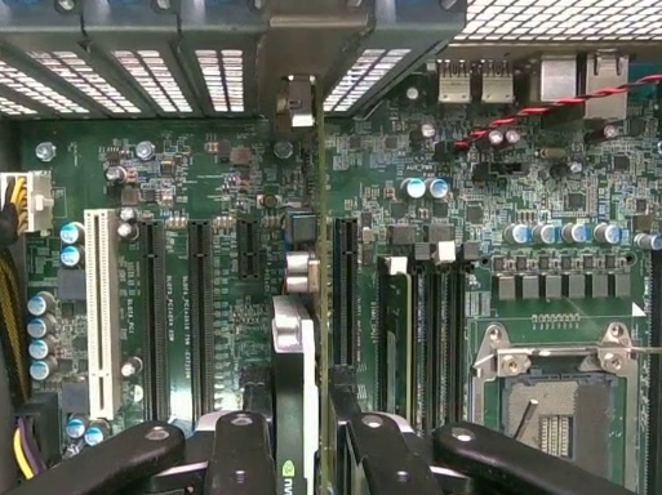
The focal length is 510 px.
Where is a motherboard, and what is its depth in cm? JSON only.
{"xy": [488, 261], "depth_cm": 22.2}
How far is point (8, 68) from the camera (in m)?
0.136
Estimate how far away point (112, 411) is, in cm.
20.6
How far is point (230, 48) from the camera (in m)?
0.122
